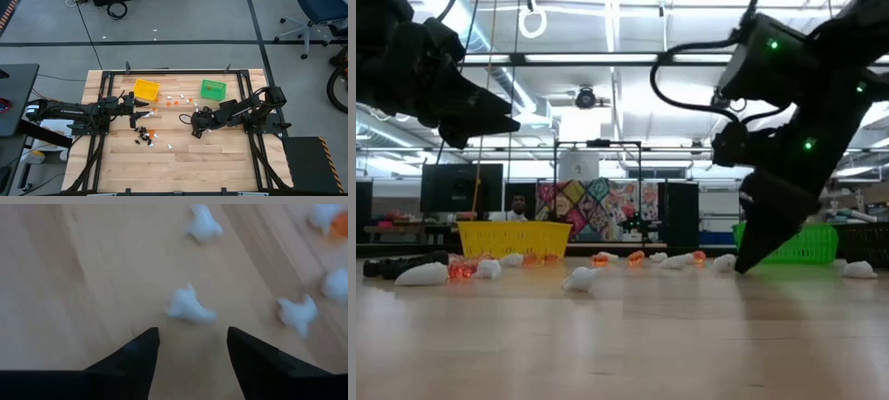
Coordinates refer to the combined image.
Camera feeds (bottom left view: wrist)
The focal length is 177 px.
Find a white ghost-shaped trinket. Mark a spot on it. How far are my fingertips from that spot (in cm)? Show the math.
Where the fingertips would meet: at (193, 332), depth ~ 10.9 cm
White ghost-shaped trinket: at (190, 307), depth ~ 11.6 cm
Ahead = object depth - fingertip depth = 11.6 - 10.9 = 0.7 cm
Right of the fingertips ~ -0.1 cm
Down from the fingertips ~ -1.5 cm
Total distance = sqrt(ahead**2 + right**2 + down**2) = sqrt(0.7**2 + (-0.1)**2 + (-1.5)**2) = 1.7 cm
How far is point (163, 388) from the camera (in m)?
0.11
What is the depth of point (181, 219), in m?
0.13
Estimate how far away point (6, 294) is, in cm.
10.9
